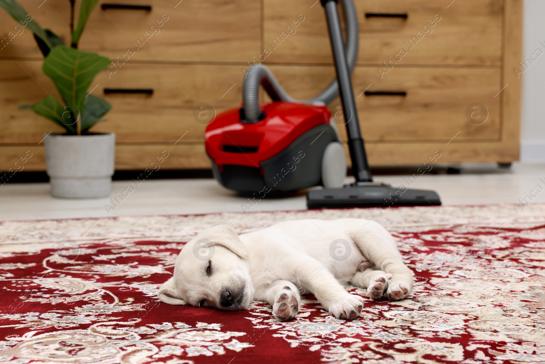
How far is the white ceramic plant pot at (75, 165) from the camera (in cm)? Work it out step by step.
Edges: (46, 165), (114, 165)
Physical span ≈ 30.8 cm
Span in pixels = 114 − 46 = 68 px
Focal length ≈ 540 px
Distance = focal length × physical span ÷ span in pixels = 540 × 30.8 ÷ 68 = 244.6 cm
